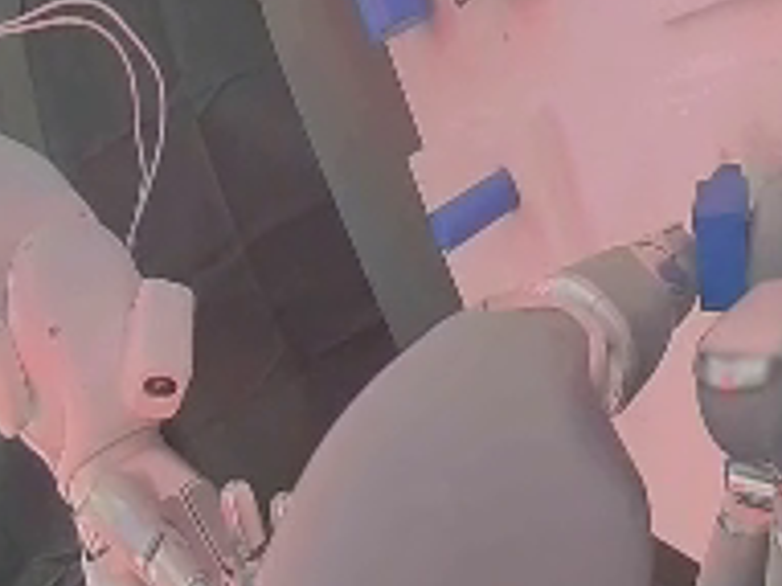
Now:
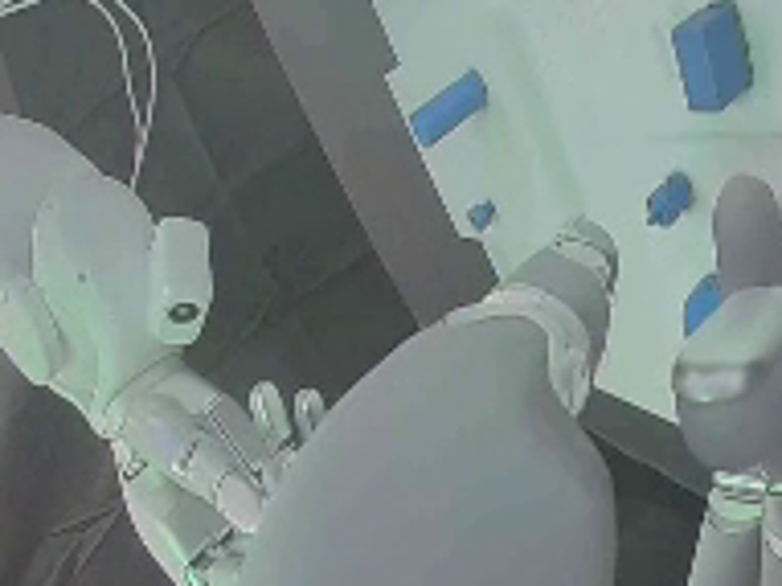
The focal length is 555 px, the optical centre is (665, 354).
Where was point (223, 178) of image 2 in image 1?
[239, 227]
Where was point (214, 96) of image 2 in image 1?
[237, 148]
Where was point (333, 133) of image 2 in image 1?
[352, 206]
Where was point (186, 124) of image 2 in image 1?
[206, 173]
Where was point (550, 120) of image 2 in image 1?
[589, 237]
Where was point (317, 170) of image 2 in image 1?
[335, 235]
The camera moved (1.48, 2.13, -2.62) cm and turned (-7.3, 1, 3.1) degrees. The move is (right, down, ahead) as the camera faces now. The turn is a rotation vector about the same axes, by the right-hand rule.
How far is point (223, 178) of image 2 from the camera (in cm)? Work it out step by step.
Match in image 1: (239, 227)
Lens distortion: too large to triangulate
Depth ≈ 81.2 cm
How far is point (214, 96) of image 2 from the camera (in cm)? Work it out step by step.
Match in image 1: (237, 148)
Lens distortion: too large to triangulate
Depth ≈ 76.6 cm
